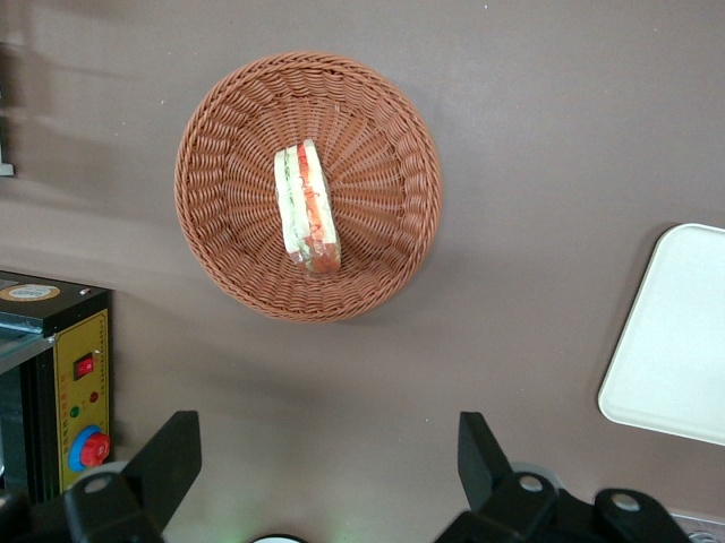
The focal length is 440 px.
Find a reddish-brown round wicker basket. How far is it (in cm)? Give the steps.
Position in the image: (216, 146)
Edge pixels: (308, 52), (308, 321)
Size in pixels = 321 - 52 = 269 px
Real size ~ 28.7 cm
Depth = focal length * real size / size in pixels = 440 * 28.7 / 269 = 46.9 cm
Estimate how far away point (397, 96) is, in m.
0.449
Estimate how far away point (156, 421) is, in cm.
63.2
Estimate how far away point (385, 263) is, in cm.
52.2
